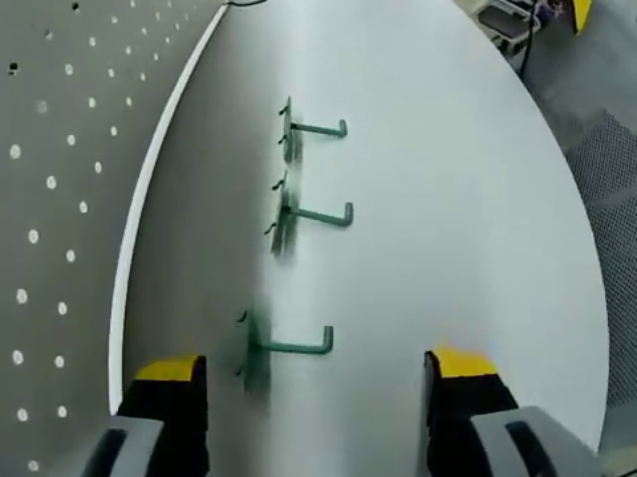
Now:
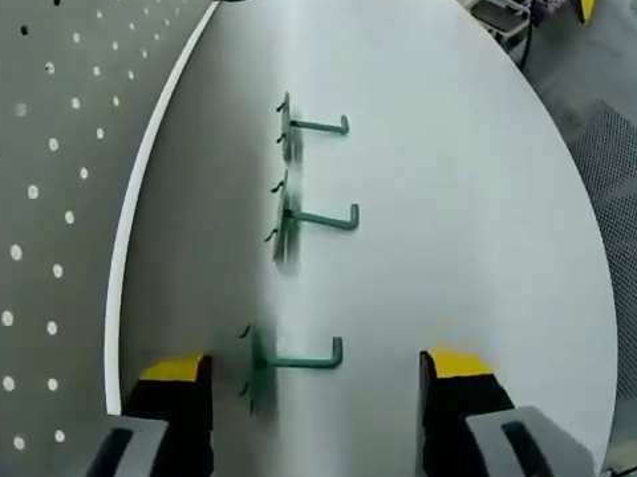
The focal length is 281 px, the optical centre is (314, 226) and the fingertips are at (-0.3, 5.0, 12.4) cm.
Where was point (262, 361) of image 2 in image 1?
[257, 345]
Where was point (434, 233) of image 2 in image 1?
[427, 233]
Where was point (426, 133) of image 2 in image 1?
[423, 137]
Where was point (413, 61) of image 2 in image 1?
[414, 67]
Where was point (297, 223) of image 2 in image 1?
[295, 218]
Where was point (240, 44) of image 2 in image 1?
[247, 49]
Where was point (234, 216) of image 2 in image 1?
[236, 211]
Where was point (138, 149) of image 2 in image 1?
[148, 147]
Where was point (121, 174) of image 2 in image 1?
[132, 170]
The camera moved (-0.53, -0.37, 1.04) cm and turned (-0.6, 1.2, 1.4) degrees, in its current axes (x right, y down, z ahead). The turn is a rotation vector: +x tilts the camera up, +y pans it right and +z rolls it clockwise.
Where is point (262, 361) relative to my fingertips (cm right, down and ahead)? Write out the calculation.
Same point in image 1: (257, 345)
Lens distortion: too large to triangulate
Depth by eye: about 12.0 cm
Right of the camera: about -2.4 cm
Down from the camera: about 6.4 cm
From the fingertips = (right, down, depth) - fingertips = (-2.4, 6.4, 12.0) - (-0.3, 5.0, 12.4) = (-2.1, 1.4, -0.4) cm
Would the fingertips close on that exact spot? maybe
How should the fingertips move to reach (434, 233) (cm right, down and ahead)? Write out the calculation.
Same point in image 1: (427, 233)
Lens distortion: too large to triangulate
Depth by eye: about 14.4 cm
Right of the camera: about 6.6 cm
Down from the camera: about 0.4 cm
From the fingertips = (right, down, depth) - fingertips = (6.6, 0.4, 14.4) - (-0.3, 5.0, 12.4) = (6.9, -4.6, 2.0) cm
Would the fingertips close on that exact spot? no
